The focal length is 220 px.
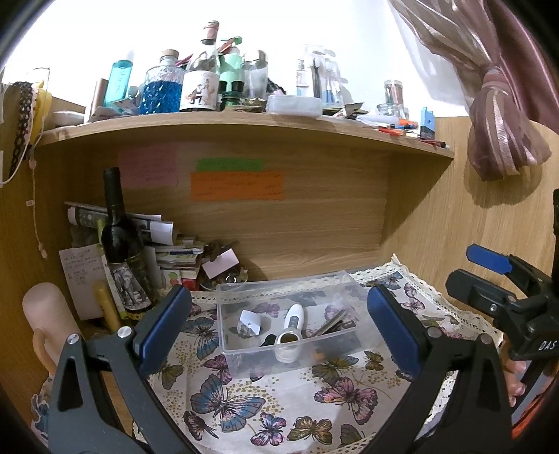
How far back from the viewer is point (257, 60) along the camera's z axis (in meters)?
0.289

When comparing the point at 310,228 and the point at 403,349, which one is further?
the point at 310,228

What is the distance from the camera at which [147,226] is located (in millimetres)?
309

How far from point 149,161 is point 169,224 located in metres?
0.176

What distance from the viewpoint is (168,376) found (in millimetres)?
224

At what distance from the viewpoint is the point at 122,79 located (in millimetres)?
226

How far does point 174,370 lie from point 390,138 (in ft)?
1.584

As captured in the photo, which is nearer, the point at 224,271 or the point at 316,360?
the point at 316,360

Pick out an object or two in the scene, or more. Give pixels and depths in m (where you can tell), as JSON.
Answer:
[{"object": "pale pink cylinder", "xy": [45, 317]}, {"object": "clear plastic box", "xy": [252, 363]}, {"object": "butterfly-print cloth", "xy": [280, 405], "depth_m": 0.208}, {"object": "dark wine bottle", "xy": [122, 244], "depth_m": 0.249}, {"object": "small white block", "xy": [250, 321], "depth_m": 0.328}]

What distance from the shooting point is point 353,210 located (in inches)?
21.85

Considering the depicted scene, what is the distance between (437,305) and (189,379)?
0.527m

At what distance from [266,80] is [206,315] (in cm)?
44.3

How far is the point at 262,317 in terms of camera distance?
387 mm

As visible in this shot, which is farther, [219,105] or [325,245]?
[325,245]

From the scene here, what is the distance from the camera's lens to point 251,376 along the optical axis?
0.819ft

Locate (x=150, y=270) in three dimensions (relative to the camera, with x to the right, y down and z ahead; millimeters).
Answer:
(-219, 77, 310)

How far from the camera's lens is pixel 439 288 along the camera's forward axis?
0.387 metres

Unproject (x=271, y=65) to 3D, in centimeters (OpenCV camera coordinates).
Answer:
(-1.9, -37.7, 40.6)
